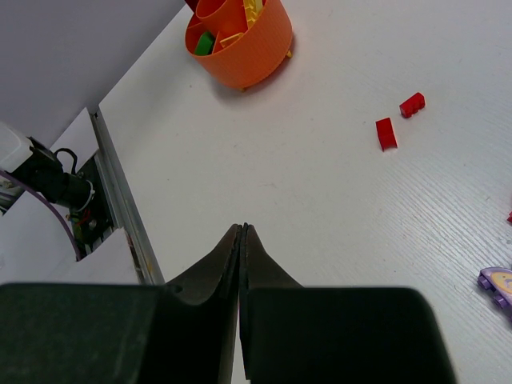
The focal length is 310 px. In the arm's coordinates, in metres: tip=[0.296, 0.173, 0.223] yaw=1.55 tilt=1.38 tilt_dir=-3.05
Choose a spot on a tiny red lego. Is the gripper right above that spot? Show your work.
Tiny red lego: pixel (411, 106)
Spot straight below the gripper: (353, 294)
Gap right in the picture: about 0.094 m
Gap up in the picture: about 0.187 m
Picture right, in the arm's axes = (cos(yaw), sin(yaw)) = (cos(1.55), sin(1.55)) = (0.021, 1.000)
Picture up, in the arm's axes = (-sin(yaw), cos(yaw)) = (-1.000, 0.021)
Move = gap right * picture right + gap up * picture up = 0.094 * (0.021, 1.000) + 0.187 * (-1.000, 0.021) = (-0.185, 0.098) m
Goal = tip + move = (0.296, 0.173) + (-0.185, 0.098) = (0.111, 0.271) m
Distance to move = sqrt((-0.185)^2 + 0.098^2) = 0.209 m
Lined up (within 0.02 m)? 0.209 >= 0.02, so no
